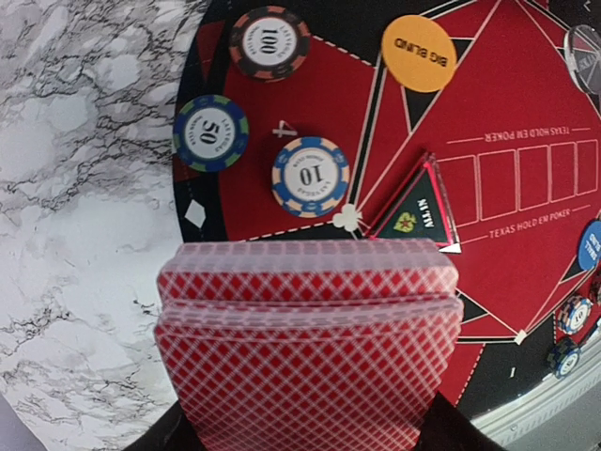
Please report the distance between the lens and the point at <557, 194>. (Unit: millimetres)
198 mm.

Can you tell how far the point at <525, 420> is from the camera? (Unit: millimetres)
289 mm.

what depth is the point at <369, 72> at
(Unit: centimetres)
16.2 cm.

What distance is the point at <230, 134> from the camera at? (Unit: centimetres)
15.2 cm.

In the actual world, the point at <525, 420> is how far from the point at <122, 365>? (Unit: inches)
17.8 in.

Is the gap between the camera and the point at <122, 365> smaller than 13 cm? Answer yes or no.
No.

